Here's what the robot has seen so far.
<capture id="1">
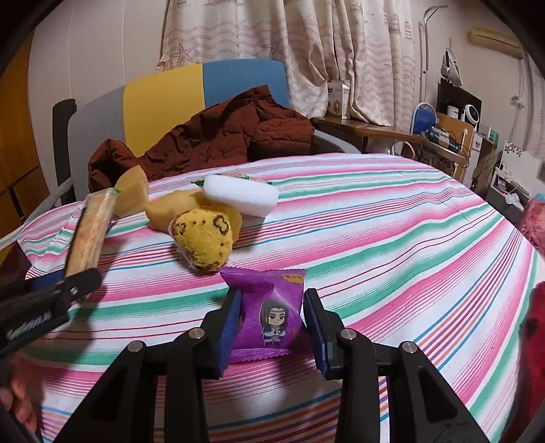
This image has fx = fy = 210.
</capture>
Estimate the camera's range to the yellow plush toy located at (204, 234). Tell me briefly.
Roughly 157 mm from the viewpoint.
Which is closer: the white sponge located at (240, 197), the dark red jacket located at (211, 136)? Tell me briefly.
Going with the white sponge.
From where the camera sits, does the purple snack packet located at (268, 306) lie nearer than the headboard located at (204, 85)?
yes
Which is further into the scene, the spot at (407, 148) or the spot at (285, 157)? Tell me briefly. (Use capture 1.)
The spot at (407, 148), I'd say.
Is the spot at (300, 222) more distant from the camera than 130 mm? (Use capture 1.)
yes
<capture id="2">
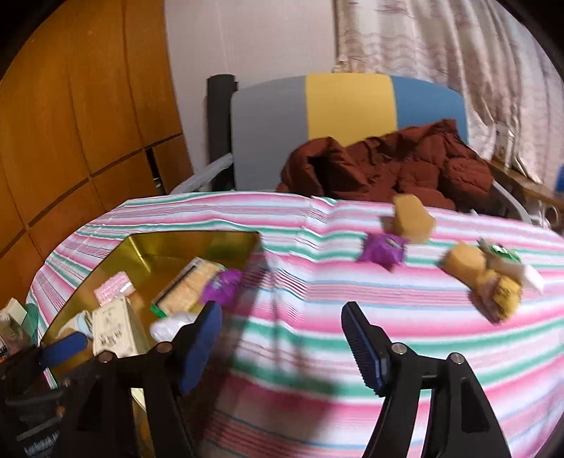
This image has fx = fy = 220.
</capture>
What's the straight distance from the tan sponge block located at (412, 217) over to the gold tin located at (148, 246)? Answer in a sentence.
They're about 437 mm apart.
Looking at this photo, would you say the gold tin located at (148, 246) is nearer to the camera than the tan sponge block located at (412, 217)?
no
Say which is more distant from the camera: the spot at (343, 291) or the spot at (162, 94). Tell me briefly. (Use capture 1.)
the spot at (162, 94)
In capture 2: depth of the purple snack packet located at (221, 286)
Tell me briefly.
215 mm.
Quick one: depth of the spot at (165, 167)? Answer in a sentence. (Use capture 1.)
I'd say 685 mm.
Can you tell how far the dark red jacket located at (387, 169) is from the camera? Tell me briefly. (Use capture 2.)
745 mm or so.
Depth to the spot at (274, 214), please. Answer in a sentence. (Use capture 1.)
Its depth is about 246 mm.
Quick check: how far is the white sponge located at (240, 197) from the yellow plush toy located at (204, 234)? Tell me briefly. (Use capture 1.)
40 mm
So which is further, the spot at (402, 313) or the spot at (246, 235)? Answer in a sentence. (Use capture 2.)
It would be the spot at (246, 235).
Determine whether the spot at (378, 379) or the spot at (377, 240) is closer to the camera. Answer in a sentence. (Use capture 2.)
The spot at (378, 379) is closest.
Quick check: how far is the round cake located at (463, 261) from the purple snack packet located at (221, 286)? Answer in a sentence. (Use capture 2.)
I get 299 mm.
